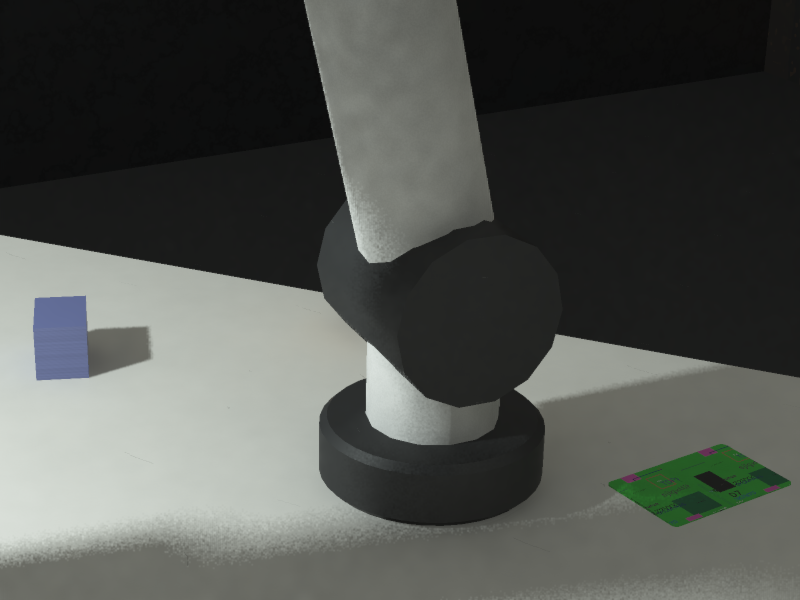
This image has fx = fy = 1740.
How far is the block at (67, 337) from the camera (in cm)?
101.8
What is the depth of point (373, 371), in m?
0.895
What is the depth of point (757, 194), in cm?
367.9
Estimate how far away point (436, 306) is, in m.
0.837
